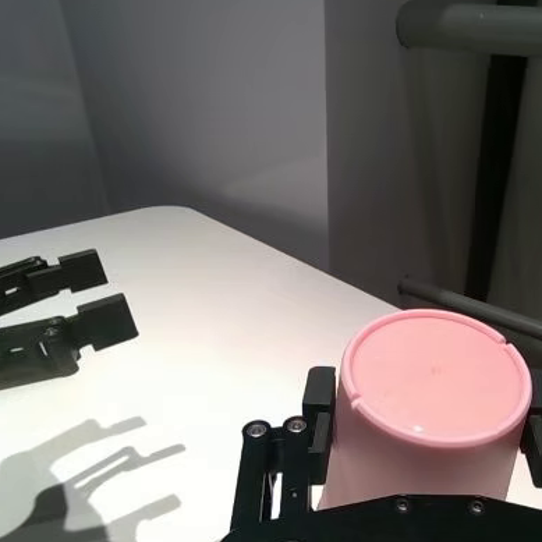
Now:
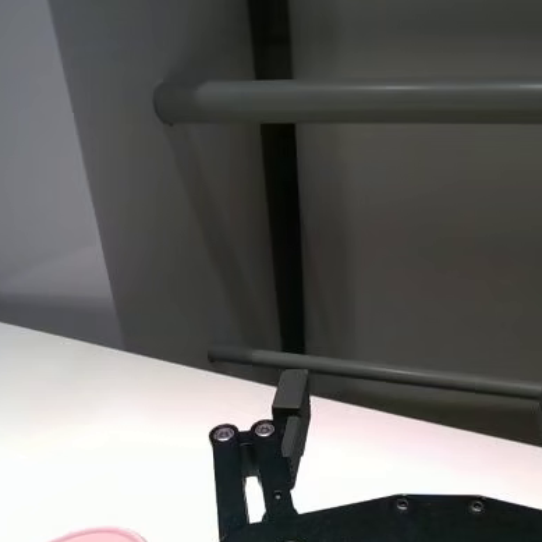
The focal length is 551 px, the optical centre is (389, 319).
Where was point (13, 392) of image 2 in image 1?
[237, 296]
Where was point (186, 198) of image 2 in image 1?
[407, 126]
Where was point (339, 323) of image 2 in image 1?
[529, 277]
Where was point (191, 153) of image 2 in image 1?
[420, 80]
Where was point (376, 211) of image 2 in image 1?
out of view
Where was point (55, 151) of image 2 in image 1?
[300, 67]
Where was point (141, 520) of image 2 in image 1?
hidden
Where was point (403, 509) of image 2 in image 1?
on the gripper
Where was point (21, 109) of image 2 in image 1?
[278, 22]
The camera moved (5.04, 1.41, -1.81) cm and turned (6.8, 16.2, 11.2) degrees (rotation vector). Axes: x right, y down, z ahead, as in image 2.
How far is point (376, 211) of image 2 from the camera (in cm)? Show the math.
In image 1: out of view, so can't triangulate
Depth by eye ≈ 85.4 cm
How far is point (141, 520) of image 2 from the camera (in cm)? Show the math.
In image 1: hidden, so can't triangulate
Depth by eye ≈ 32.6 cm
